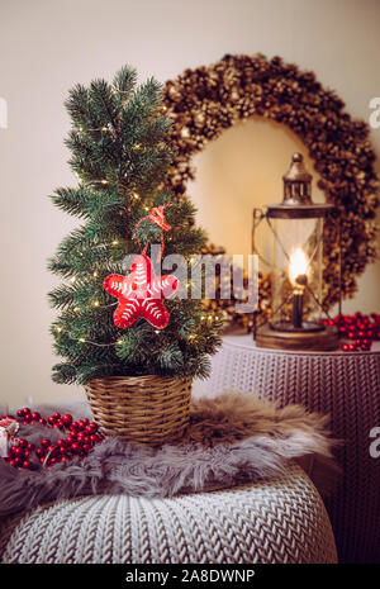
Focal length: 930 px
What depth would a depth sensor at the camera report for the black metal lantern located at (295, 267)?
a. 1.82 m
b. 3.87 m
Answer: a
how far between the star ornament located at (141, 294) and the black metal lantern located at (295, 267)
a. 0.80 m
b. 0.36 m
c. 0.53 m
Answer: c
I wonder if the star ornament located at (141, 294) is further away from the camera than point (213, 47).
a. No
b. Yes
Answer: a
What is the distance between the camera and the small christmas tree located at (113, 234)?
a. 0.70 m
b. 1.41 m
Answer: b
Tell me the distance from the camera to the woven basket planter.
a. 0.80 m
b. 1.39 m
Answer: b
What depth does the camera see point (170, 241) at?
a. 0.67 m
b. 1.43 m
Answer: b
